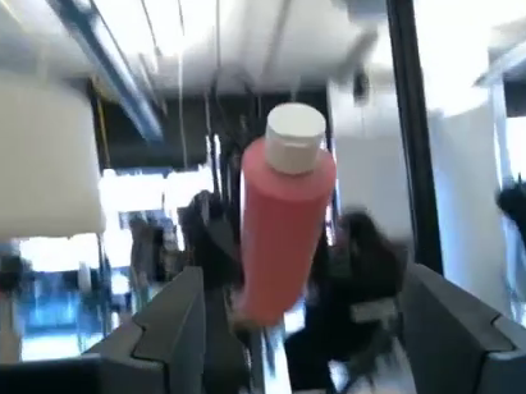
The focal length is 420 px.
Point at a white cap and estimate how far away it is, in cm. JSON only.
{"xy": [296, 127], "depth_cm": 18.7}
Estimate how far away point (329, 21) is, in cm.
348.6
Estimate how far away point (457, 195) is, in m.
3.963
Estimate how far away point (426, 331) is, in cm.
8.4
